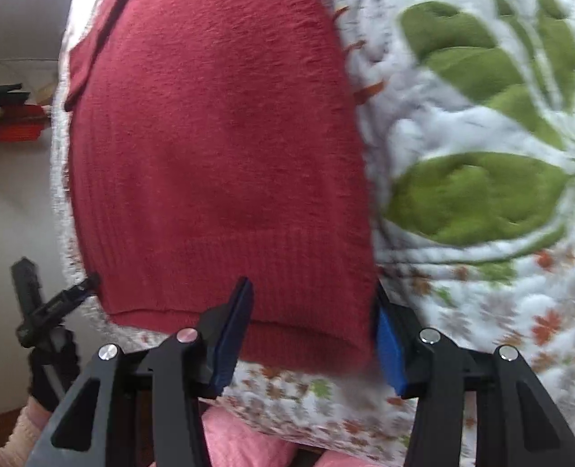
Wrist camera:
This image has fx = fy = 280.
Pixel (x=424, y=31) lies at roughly 6.7 cm from the camera.
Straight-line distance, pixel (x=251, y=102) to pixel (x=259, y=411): 19.4 cm.
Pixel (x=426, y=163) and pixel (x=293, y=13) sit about 8.3 cm from each other.
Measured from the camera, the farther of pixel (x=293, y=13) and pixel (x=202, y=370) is pixel (x=293, y=13).
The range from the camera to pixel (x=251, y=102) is 11.1 cm.
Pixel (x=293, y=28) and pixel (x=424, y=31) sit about 5.4 cm from each other.
